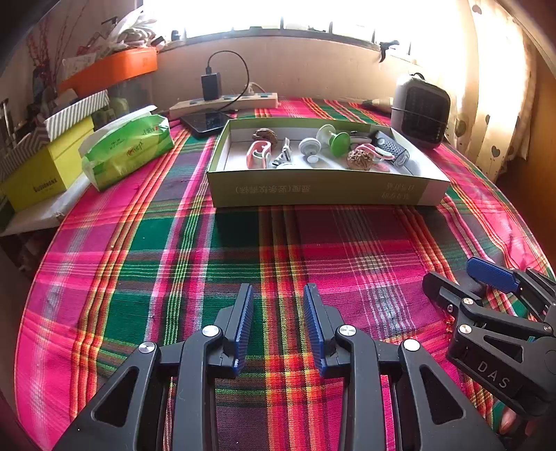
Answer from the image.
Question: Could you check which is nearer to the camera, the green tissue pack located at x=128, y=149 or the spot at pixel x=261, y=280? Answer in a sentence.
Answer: Between the green tissue pack located at x=128, y=149 and the spot at pixel x=261, y=280, the one closer to the camera is the spot at pixel x=261, y=280.

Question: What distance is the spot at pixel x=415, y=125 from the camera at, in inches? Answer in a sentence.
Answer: Along the camera's viewing axis, the spot at pixel x=415, y=125 is 11.4 inches out.

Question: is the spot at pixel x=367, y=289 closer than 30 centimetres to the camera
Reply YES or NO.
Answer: YES

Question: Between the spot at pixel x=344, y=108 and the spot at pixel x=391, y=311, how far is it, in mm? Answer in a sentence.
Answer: Between the spot at pixel x=391, y=311 and the spot at pixel x=344, y=108, the distance is 510 millimetres.

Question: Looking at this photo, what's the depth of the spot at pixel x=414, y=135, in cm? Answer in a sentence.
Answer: In this image, the depth of the spot at pixel x=414, y=135 is roughly 30.1 centimetres.

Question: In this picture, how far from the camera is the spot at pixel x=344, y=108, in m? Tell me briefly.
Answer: The spot at pixel x=344, y=108 sits 0.455 metres from the camera.

